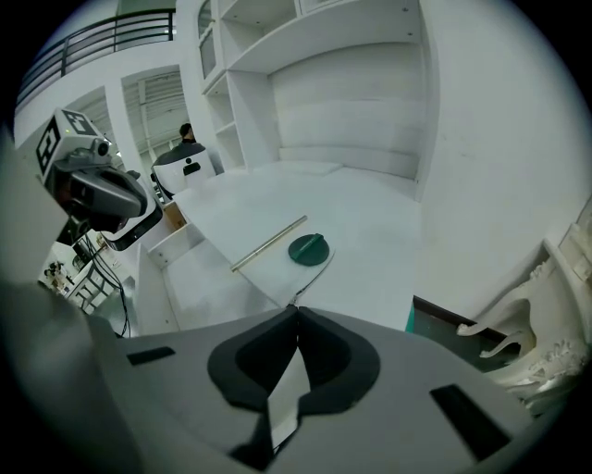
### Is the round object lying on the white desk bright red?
No, it is dark green.

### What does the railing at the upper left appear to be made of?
Dark metal

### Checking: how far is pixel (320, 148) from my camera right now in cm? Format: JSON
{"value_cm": 57.3}

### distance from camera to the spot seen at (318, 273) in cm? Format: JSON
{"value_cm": 16.4}

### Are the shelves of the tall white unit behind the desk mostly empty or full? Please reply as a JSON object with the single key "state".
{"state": "mostly empty"}

